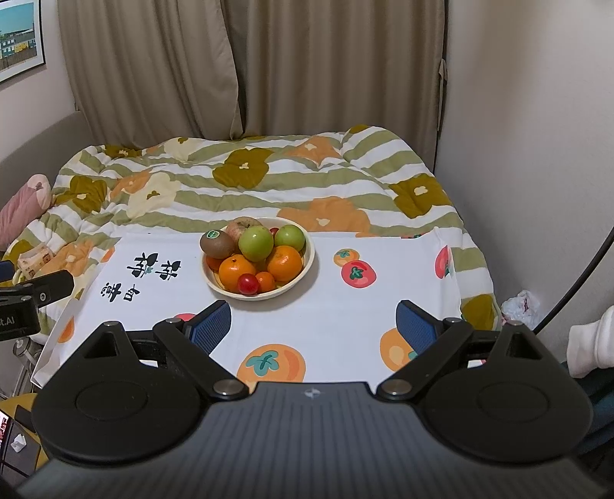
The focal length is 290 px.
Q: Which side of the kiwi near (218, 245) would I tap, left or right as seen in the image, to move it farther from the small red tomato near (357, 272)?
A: right
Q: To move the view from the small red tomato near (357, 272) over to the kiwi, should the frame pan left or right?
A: left
